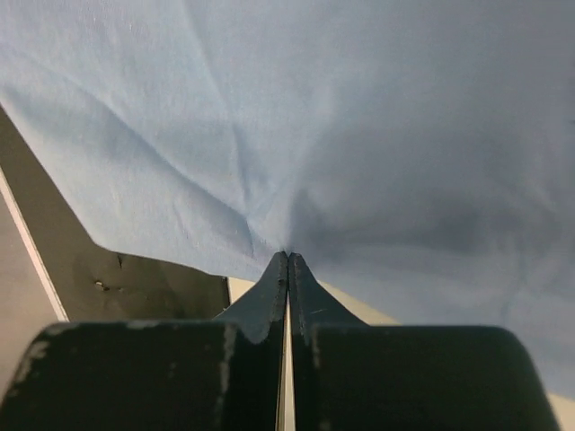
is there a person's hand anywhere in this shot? no, there's no hand in view.
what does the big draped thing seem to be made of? it seems to be made of a thin, soft fabric.
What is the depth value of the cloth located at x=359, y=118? The depth is 13.3cm.
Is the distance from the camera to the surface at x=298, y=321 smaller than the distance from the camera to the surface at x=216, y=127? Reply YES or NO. YES
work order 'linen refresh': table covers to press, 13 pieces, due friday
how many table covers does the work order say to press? 13 pieces
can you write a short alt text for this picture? a wrist camera looks past dark gripper fingers at a pale blue-grey cloth with soft folds.
